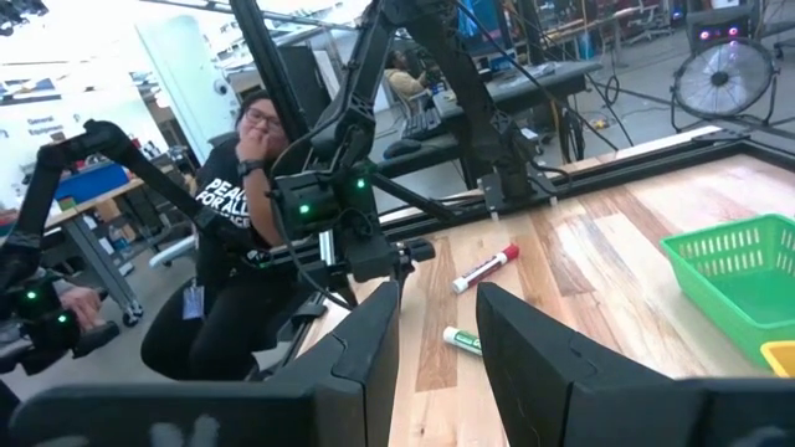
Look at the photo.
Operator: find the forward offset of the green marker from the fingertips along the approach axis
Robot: 29.3 cm.
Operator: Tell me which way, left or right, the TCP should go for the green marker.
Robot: Right.
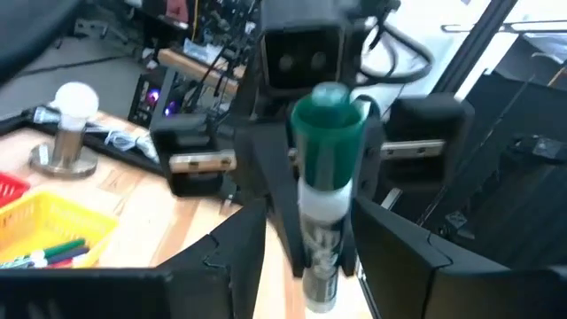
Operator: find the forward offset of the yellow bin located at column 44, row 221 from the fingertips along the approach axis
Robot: 22.9 cm.
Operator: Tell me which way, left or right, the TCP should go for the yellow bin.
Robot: Left.
